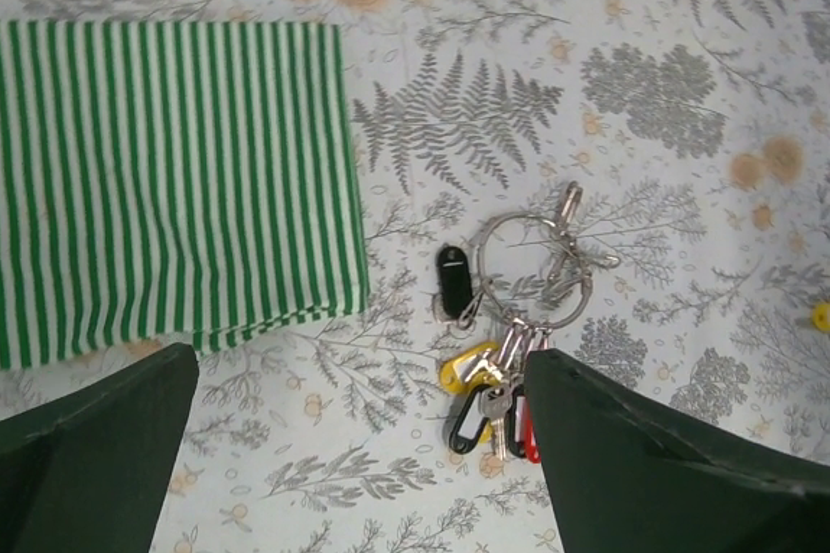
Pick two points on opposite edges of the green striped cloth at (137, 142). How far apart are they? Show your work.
Physical span ~ 18.2 cm
Opposite edges: (137, 22), (137, 337)
Span in pixels = 337 - 22 = 315 px
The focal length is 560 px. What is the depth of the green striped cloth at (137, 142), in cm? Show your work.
Distance = focal length * physical span / span in pixels = 560 * 18.2 / 315 = 32.4 cm
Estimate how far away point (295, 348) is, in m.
0.345
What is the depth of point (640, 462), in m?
0.089
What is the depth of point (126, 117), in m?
0.315
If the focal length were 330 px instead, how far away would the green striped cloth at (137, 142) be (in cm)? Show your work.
Distance = focal length * physical span / span in pixels = 330 * 18.2 / 315 = 19.1 cm
